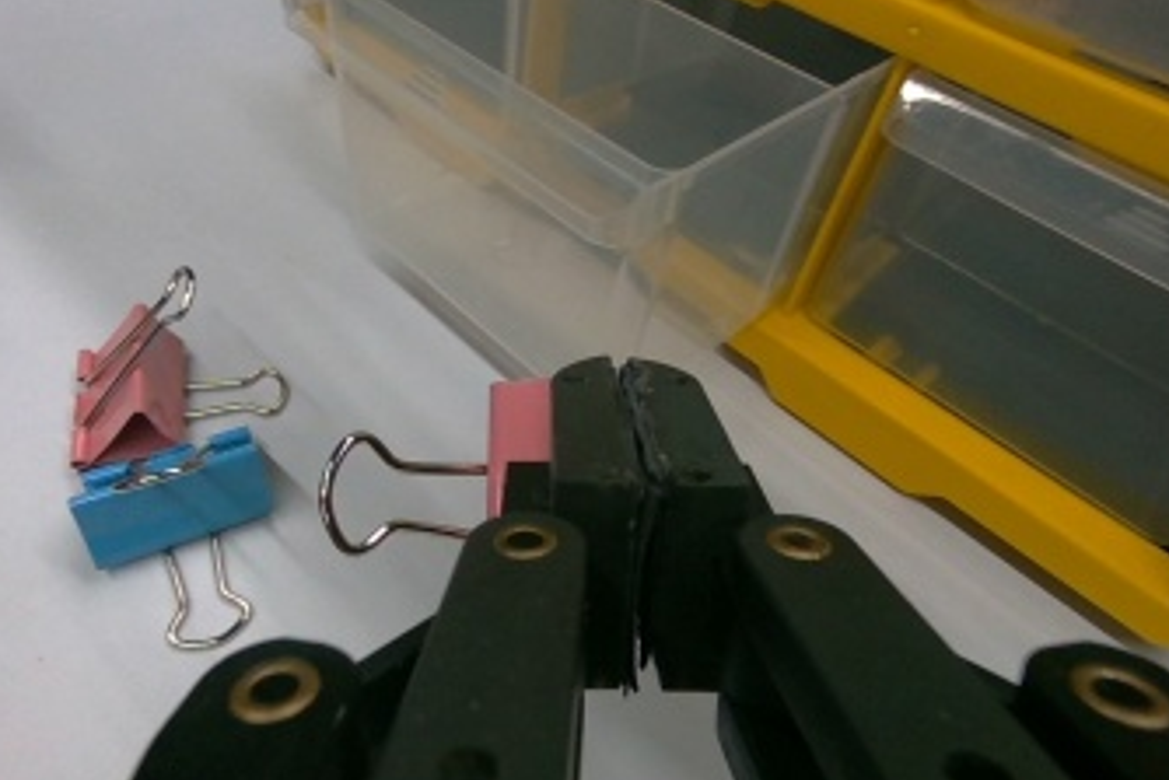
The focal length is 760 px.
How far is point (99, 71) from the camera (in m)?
0.334
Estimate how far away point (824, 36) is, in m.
0.189
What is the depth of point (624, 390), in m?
0.108
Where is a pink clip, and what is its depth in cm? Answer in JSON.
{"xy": [516, 396], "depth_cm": 11.2}
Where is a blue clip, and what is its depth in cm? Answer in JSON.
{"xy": [155, 501], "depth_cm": 17.7}
